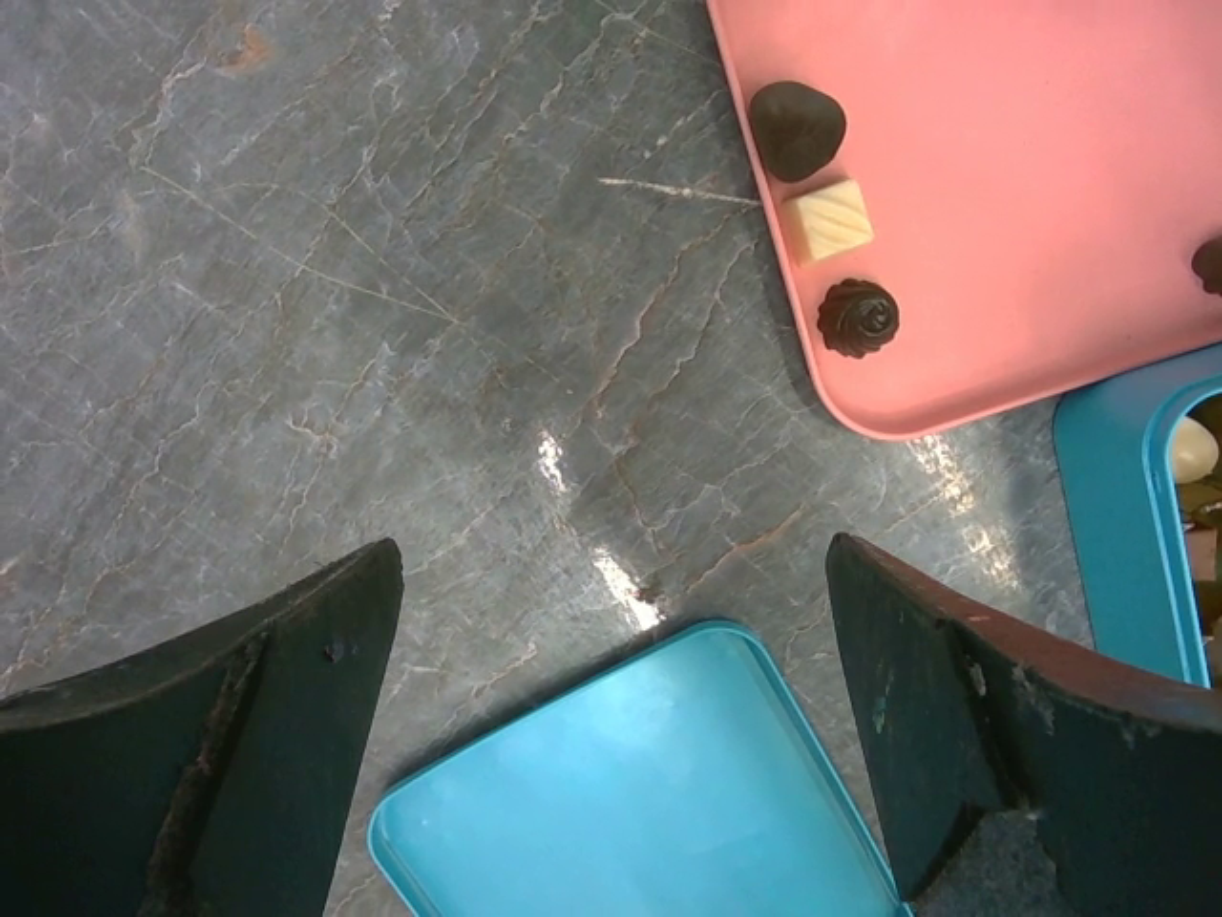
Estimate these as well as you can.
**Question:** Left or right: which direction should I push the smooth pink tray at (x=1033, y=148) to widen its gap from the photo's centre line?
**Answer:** right

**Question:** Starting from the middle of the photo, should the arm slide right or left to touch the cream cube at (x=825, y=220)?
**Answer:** right

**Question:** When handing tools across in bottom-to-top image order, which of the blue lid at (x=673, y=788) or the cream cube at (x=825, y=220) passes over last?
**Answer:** the cream cube

